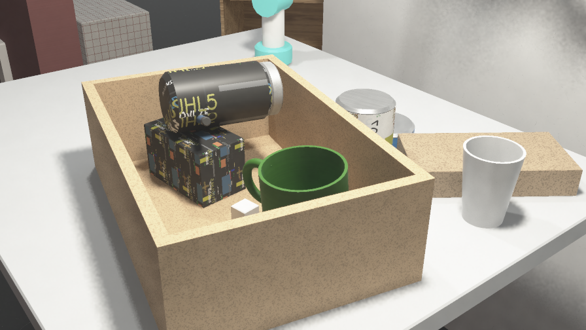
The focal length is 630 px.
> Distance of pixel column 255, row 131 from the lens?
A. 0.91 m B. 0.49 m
A.
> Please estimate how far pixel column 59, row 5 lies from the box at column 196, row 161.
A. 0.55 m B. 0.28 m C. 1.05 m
C.
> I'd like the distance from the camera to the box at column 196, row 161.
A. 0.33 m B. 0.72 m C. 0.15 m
B.
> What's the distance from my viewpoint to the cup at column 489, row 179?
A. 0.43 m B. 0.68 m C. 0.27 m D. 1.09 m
B.
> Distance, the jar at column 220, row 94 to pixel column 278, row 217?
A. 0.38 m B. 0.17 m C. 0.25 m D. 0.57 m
C.
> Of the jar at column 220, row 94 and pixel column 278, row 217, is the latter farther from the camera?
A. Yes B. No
B.
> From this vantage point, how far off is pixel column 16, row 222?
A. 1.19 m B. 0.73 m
B.
